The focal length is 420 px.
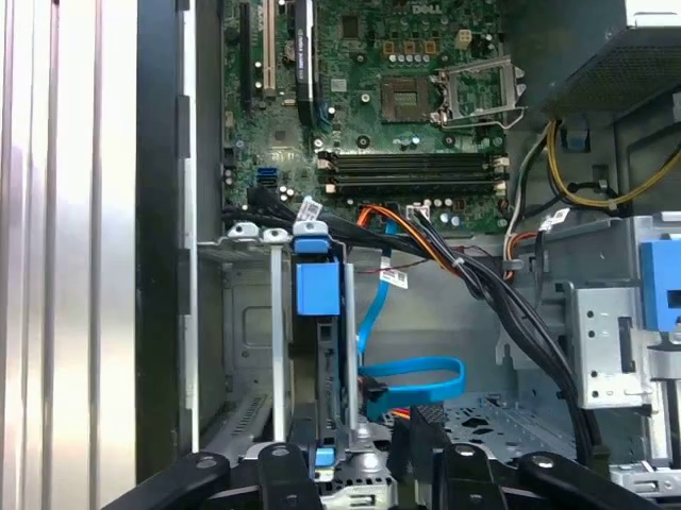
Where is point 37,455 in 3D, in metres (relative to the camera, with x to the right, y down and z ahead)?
(-0.255, 0.165, 0.353)

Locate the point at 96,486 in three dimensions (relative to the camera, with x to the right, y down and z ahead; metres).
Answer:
(-0.206, 0.191, 0.354)

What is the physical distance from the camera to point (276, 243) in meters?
0.216

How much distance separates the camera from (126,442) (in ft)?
1.170

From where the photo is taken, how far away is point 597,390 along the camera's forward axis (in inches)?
8.33

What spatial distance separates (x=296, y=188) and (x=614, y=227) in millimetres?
231

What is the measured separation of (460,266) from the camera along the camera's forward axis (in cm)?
30.1

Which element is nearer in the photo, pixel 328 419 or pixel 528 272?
pixel 328 419

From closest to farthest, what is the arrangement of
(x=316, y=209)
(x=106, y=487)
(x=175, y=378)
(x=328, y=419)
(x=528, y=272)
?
(x=175, y=378) → (x=328, y=419) → (x=316, y=209) → (x=528, y=272) → (x=106, y=487)

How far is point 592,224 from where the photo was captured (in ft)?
0.803

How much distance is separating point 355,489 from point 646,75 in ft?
1.054

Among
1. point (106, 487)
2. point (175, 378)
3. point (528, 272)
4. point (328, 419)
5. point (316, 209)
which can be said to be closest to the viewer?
point (175, 378)

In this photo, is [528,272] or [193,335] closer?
[193,335]

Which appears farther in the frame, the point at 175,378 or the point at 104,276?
the point at 104,276

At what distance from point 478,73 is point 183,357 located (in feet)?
1.092

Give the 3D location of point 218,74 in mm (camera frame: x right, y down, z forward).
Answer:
(-102, -159, 356)

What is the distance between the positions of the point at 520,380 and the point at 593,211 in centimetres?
15.1

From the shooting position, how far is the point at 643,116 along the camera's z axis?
35.1cm

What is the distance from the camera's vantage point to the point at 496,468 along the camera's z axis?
0.113 metres

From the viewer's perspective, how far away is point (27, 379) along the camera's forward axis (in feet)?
1.172

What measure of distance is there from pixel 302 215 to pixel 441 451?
20.0 cm

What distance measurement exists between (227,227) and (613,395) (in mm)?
282

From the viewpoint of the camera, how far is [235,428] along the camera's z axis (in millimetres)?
267
